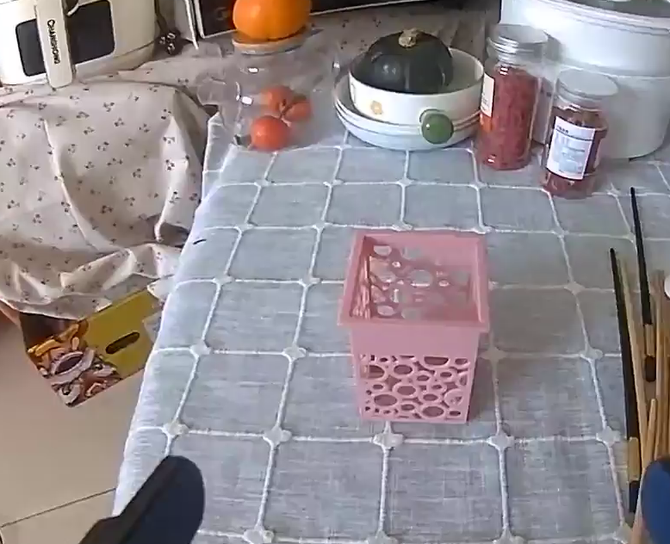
**From where this photo was taken, how far away is the point at (111, 295)?**
70.9 cm

**What's the as-the-crow-flies distance from the point at (189, 484) to the point at (465, 514)?**
22.8 cm

**How far off is the point at (253, 522) from the point at (68, 415)?**
58.6 cm

**What's the distance from my viewpoint to the point at (456, 31)?**
71.3 cm

**Let me check the distance from the point at (456, 31) to the point at (340, 129).**
27.6 cm

